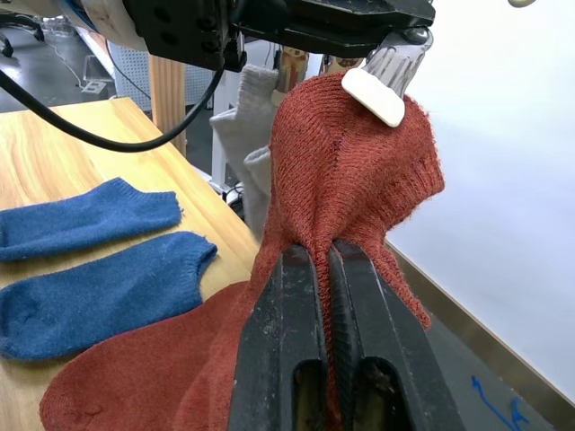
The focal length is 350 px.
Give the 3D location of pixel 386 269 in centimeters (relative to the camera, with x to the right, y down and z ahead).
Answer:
(3.3, 1.9, 11.5)

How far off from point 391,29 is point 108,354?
25.8 cm

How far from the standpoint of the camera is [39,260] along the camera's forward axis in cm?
30.8

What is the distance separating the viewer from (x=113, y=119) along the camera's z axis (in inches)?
20.17

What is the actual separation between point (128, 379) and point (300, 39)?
231mm

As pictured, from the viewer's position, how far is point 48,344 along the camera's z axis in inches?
9.37

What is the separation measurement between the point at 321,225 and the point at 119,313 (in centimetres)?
23.4

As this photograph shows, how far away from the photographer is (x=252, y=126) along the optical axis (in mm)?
203

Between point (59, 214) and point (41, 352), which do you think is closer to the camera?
point (41, 352)

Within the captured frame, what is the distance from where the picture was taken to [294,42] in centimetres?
13.1

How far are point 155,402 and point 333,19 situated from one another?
23.9 cm

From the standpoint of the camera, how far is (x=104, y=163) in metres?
0.425

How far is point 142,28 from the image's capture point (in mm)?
132

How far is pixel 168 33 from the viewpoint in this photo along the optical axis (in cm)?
13.3

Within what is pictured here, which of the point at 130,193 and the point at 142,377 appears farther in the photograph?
the point at 130,193

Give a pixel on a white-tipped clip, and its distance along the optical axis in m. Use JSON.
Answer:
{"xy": [375, 90], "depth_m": 0.113}

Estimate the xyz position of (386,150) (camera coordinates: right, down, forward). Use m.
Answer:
(0.031, -0.019, 0.110)
